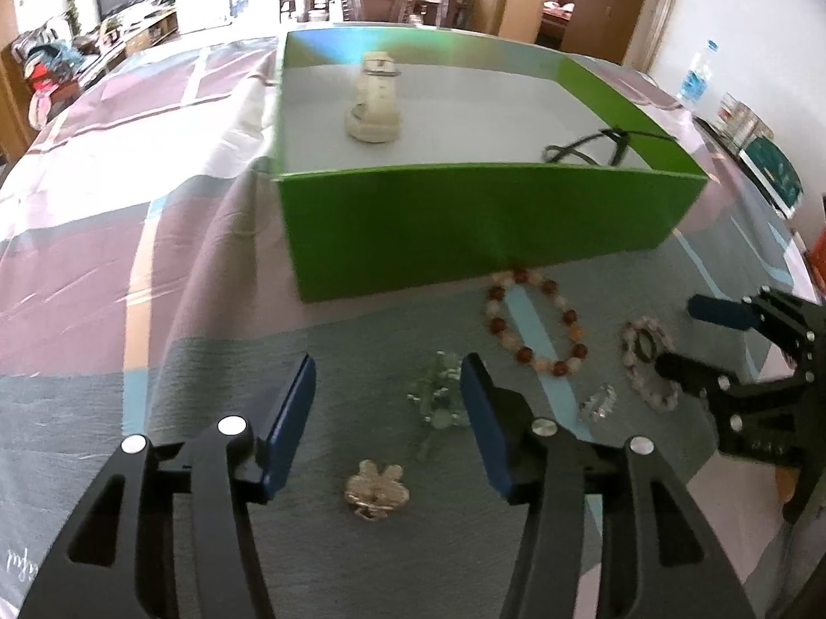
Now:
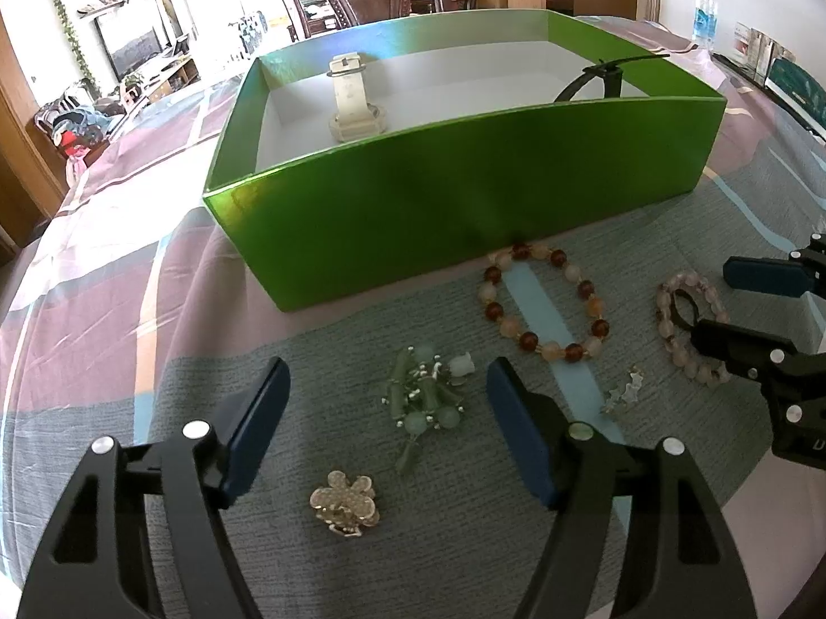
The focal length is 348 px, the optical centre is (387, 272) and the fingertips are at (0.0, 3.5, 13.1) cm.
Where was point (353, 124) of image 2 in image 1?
[375, 124]
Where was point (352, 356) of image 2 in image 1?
[374, 352]
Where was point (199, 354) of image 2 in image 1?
[210, 335]
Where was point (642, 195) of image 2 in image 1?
[620, 245]
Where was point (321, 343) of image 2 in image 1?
[342, 337]
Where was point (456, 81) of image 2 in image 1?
[471, 101]
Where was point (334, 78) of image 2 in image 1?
[368, 76]
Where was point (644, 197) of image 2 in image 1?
[621, 246]
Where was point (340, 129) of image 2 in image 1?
[359, 126]
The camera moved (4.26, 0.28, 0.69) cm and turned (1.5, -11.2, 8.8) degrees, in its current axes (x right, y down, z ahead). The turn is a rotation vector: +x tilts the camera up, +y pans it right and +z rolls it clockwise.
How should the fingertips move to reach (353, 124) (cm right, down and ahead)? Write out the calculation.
In image 1: (375, 124)
Lens distortion: small
Without the rotation = (375, 124) rotated by (-1.5, 11.2, -8.8) degrees = (421, 132)
Disparity in x = 421 − 353 = 68 px
Pixels from centre = 421 − 387 = 34 px
Depth = (focal length × move right − pixels from centre × move ahead) ÷ disparity = (348 × 4.26 − 34 × 0.69) ÷ 68 = (1482.48 − 23.46) ÷ 68 = 1459.02 ÷ 68 = 21.5 cm
Right of the camera ≈ -2.2 cm
Down from the camera ≈ -9.8 cm
From the fingertips = (right, down, depth) − fingertips = (-2.2, -9.8, 21.5) − (0.0, 3.5, 13.1) = (-2.2, -13.3, 8.4) cm
Between the fingers? no
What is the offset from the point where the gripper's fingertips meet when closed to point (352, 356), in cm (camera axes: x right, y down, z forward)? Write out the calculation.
In image 1: (374, 352)
Lens distortion: small
Without the rotation = (374, 352) rotated by (-1.5, 11.2, -8.8) degrees = (456, 359)
Disparity in x = 456 − 352 = 104 px
Pixels from centre = 456 − 387 = 69 px
Depth = (focal length × move right − pixels from centre × move ahead) ÷ disparity = (348 × 4.26 − 69 × 0.69) ÷ 104 = (1482.48 − 47.61) ÷ 104 = 1434.87 ÷ 104 = 13.8 cm
Right of the camera = (x − centre x) × depth ÷ focal length = (352 − 387) × 13.8 ÷ 348 = -1.4 cm
Down from the camera = (y − centre y) × depth ÷ focal length = (356 − 272) × 13.8 ÷ 348 = 3.3 cm
From the fingertips = (right, down, depth) − fingertips = (-1.4, 3.3, 13.8) − (0.0, 3.5, 13.1) = (-1.4, -0.2, 0.7) cm
Between the fingers? maybe
